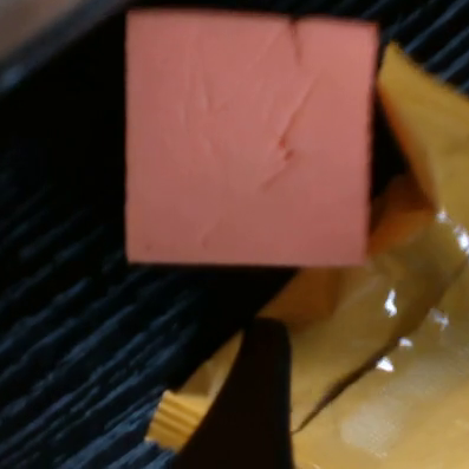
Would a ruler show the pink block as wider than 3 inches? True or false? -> False.
